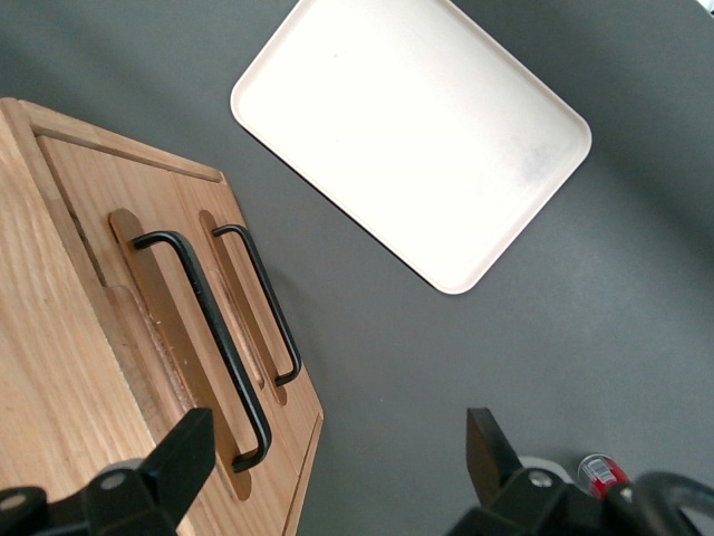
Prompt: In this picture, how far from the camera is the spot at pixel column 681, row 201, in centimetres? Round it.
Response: approximately 52 centimetres

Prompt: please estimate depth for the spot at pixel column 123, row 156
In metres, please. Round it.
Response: approximately 0.31 metres

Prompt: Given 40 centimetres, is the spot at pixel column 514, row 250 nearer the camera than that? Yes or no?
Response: no

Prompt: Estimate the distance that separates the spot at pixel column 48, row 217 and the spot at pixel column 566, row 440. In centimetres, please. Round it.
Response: approximately 61 centimetres

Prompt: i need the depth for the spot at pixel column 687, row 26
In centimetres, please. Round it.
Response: approximately 50 centimetres

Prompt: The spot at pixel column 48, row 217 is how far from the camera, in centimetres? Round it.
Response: approximately 21 centimetres

